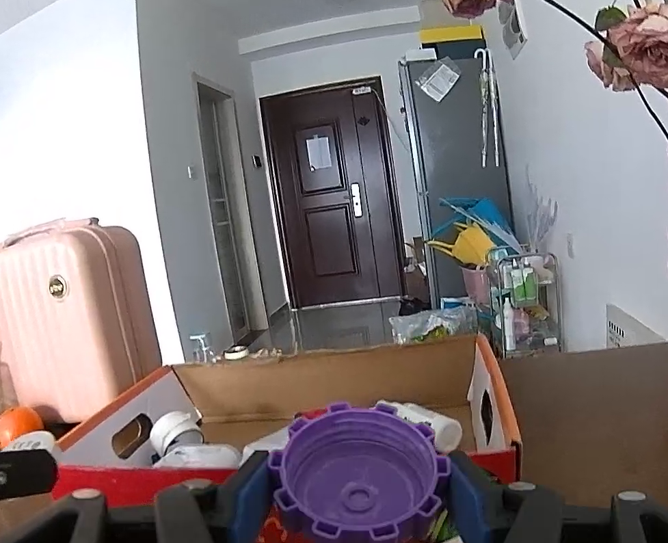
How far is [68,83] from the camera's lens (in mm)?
2732

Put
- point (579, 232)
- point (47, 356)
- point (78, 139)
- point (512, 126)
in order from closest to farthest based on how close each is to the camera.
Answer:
point (47, 356) → point (579, 232) → point (512, 126) → point (78, 139)

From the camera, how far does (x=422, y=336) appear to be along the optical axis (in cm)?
265.2

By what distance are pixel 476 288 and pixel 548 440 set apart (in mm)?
2255

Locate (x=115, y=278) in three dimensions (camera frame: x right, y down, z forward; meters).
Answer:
(-0.261, 0.003, 0.571)

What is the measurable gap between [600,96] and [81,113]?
2.770 meters

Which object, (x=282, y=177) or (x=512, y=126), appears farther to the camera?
(x=282, y=177)

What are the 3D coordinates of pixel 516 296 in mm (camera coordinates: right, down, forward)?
(689, 83, 1844)

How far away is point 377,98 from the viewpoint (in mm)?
4605

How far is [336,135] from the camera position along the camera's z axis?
186.19 inches

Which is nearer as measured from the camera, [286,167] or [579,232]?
[579,232]

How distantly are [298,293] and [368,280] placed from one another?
2.284 feet

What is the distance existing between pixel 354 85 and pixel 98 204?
2757 mm

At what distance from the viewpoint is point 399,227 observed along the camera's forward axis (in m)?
4.748

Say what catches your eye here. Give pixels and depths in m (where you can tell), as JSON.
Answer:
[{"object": "purple notched cap", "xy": [358, 481], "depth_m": 0.132}, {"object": "cardboard box", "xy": [487, 388]}, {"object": "brown table", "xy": [665, 464], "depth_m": 0.296}]

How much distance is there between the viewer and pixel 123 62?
266.4 centimetres

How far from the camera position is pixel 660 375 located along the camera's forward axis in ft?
1.474

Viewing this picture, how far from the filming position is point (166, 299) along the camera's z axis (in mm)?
2844
